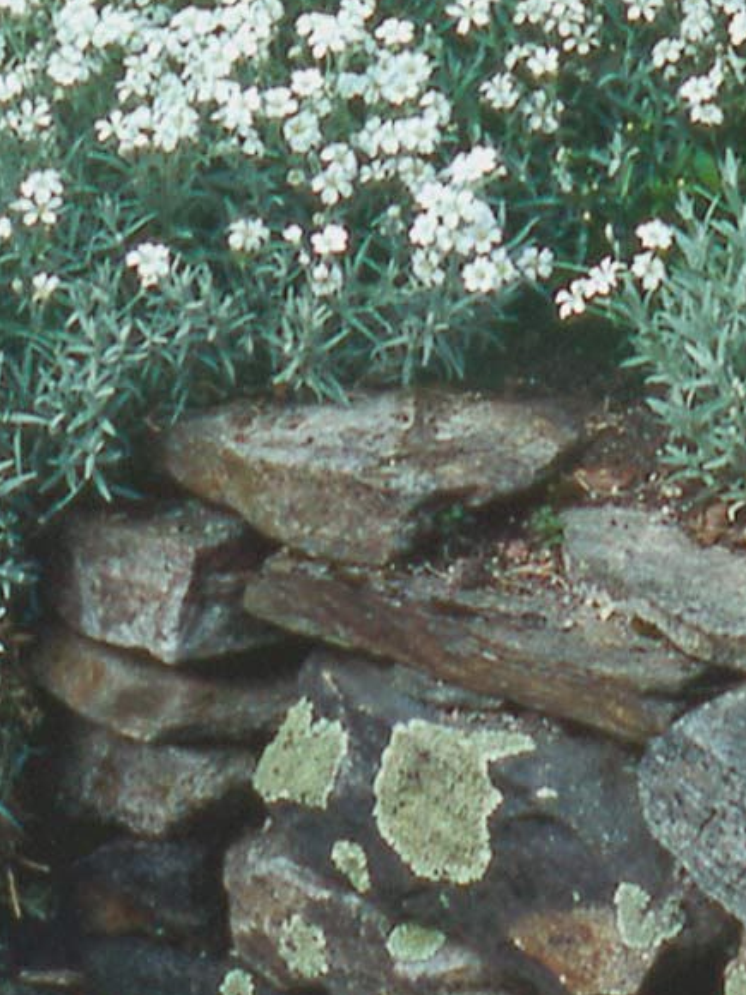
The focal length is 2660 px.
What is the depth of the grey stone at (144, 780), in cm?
430.1
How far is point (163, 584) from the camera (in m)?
4.238
